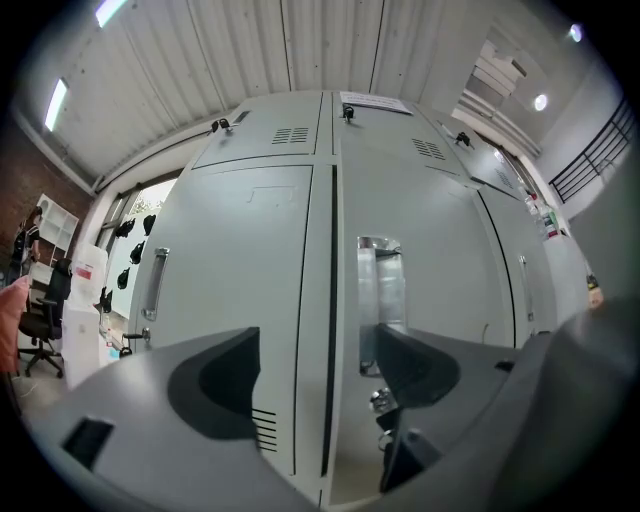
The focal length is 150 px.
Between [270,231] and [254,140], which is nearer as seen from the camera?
[270,231]

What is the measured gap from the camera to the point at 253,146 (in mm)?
242

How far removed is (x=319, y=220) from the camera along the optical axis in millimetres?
180

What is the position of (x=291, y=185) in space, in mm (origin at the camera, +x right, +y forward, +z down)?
(-41, 201, -101)

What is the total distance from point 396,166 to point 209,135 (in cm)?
45.8

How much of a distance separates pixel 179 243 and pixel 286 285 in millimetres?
181

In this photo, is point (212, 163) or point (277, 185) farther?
point (212, 163)

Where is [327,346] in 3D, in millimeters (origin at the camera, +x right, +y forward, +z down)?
(7, 134, 88)

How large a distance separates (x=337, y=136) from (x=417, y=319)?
12.74 inches

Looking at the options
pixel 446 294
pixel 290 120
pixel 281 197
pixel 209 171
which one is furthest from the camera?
pixel 290 120

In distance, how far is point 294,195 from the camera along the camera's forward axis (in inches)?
7.66

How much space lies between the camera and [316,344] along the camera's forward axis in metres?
0.135

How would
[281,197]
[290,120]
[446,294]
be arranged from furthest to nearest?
[290,120] → [281,197] → [446,294]

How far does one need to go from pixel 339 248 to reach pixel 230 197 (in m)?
0.178

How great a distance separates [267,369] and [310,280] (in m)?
0.103

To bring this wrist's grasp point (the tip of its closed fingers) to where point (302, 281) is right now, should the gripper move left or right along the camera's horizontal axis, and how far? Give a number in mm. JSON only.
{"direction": "left", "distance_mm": 27}

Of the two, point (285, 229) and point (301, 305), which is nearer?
point (301, 305)

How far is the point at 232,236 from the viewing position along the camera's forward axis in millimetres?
176

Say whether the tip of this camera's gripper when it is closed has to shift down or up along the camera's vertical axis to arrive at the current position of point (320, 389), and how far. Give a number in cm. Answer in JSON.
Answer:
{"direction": "down", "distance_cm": 7.7}

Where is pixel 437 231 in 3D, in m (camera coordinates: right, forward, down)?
(0.155, 0.169, -0.033)

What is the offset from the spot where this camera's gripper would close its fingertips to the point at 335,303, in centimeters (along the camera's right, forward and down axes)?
(0.7, 4.0, -0.5)

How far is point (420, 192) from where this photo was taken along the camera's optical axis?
15.9cm

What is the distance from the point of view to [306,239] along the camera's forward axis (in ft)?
0.565

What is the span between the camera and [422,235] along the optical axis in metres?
0.168

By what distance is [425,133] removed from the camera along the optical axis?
0.263m

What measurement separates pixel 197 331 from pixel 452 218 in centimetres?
37.0

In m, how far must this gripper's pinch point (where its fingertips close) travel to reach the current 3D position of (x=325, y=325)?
0.034
